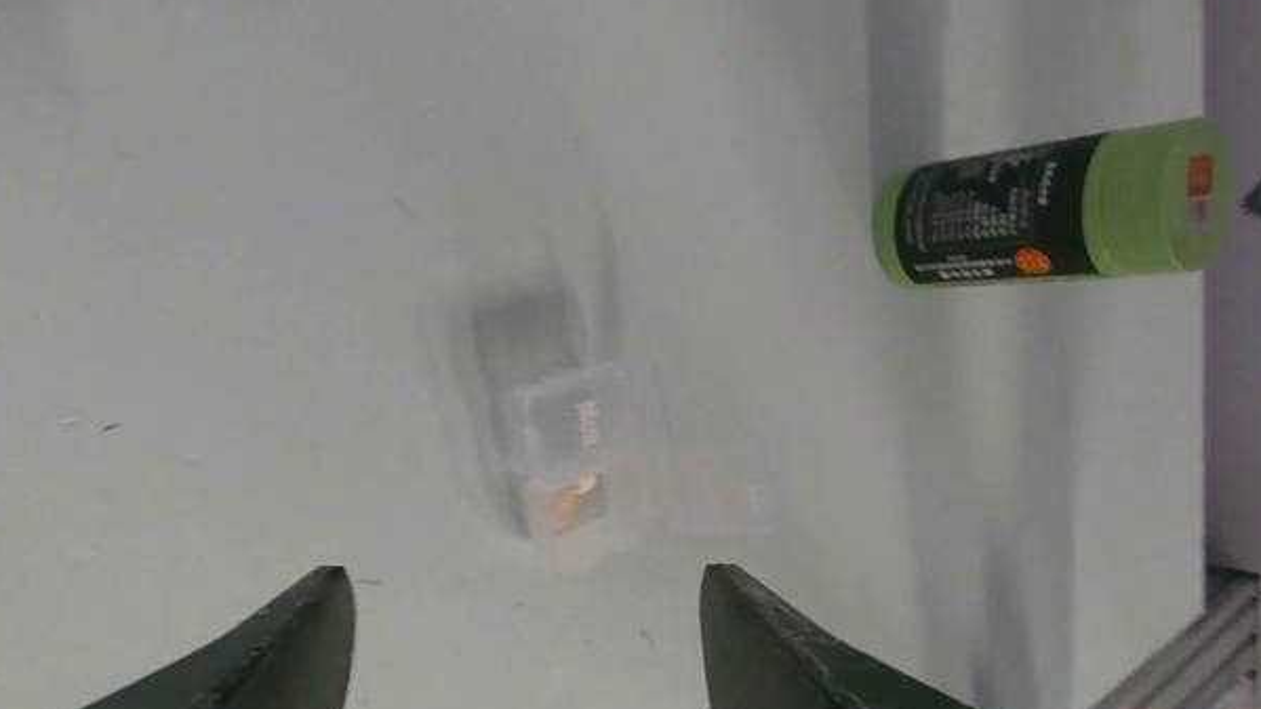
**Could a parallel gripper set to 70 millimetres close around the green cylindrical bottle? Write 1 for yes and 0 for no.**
1

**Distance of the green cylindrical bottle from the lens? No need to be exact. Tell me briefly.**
About 297 millimetres.

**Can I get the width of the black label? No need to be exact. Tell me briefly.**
Just about 45 millimetres.

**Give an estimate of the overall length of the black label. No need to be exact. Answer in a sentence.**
That's around 67 millimetres.

